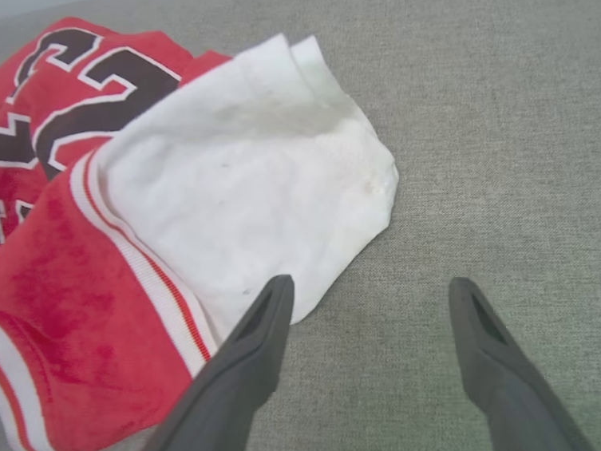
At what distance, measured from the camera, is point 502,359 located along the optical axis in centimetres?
7.4

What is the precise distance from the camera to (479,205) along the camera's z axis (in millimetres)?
165

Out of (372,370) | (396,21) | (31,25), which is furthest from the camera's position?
(31,25)

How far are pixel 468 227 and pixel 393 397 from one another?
76 mm

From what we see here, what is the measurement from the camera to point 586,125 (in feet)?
0.550

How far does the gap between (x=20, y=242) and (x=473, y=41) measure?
0.779ft

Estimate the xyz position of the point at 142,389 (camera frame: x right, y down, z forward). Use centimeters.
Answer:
(-6.3, 6.6, 17.3)

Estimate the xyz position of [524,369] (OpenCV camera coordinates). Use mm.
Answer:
(43, 28, 71)

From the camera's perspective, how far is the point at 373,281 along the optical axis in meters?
0.164

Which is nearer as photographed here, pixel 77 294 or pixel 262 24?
pixel 77 294

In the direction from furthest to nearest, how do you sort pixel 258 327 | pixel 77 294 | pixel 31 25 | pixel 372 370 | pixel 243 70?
1. pixel 31 25
2. pixel 77 294
3. pixel 372 370
4. pixel 243 70
5. pixel 258 327

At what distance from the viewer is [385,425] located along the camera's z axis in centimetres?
14.2

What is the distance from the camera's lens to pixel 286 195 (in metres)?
0.153

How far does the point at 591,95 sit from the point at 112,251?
229 millimetres

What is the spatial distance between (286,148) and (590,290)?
129 millimetres

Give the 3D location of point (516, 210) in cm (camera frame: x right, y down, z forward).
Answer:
(9.3, -0.6, 15.9)

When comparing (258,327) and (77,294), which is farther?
(77,294)

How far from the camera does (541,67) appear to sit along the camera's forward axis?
0.623ft

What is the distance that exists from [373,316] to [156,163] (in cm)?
9.9

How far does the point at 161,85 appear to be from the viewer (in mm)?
181

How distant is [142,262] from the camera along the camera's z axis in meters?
0.167

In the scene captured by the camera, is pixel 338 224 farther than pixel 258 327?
Yes

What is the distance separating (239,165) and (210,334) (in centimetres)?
6.8
